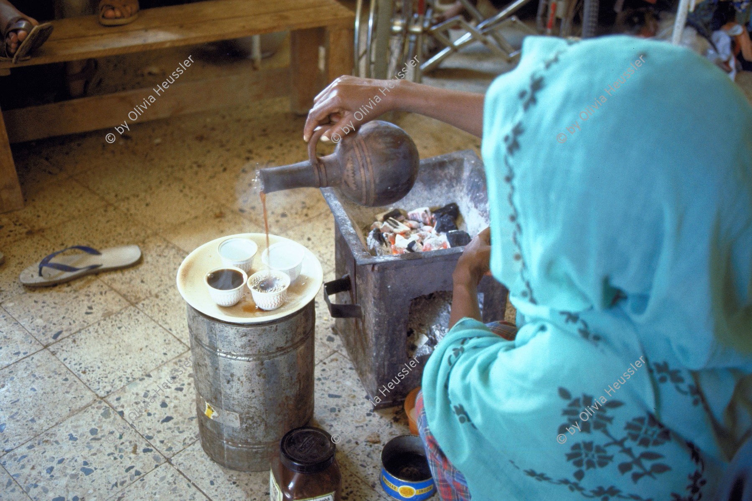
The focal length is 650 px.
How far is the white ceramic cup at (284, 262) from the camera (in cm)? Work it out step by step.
Edges: (262, 251), (299, 275)
Physical span ~ 14.1 cm
Apparent span = sqrt((299 - 262)**2 + (275 - 251)**2) = 44 px
Depth = focal length * physical span / apparent span = 650 * 14.1 / 44 = 208.3 cm
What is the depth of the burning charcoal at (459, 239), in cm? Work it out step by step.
Edges: (446, 238), (470, 238)
Physical span ~ 8.8 cm
Apparent span = 470 - 446 = 24 px
Depth = focal length * physical span / apparent span = 650 * 8.8 / 24 = 238.3 cm
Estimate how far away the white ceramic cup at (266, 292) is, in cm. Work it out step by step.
Edges: (246, 284), (289, 284)
Physical span ~ 12.7 cm
Apparent span = 289 - 246 = 43 px
Depth = focal length * physical span / apparent span = 650 * 12.7 / 43 = 192.0 cm
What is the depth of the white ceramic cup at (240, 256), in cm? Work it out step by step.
Edges: (217, 249), (257, 249)
Physical span ~ 12.9 cm
Apparent span = 257 - 217 = 40 px
Depth = focal length * physical span / apparent span = 650 * 12.9 / 40 = 209.6 cm
